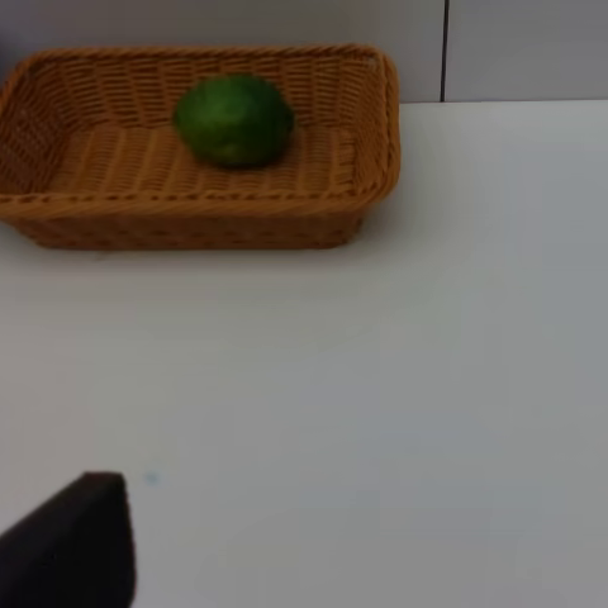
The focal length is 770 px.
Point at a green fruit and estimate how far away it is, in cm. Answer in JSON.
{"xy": [233, 119], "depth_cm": 57.1}
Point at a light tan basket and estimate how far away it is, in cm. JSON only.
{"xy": [179, 217], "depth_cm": 49.8}
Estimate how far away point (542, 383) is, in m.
0.475
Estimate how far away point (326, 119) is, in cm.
66.4
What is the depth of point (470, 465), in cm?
43.5
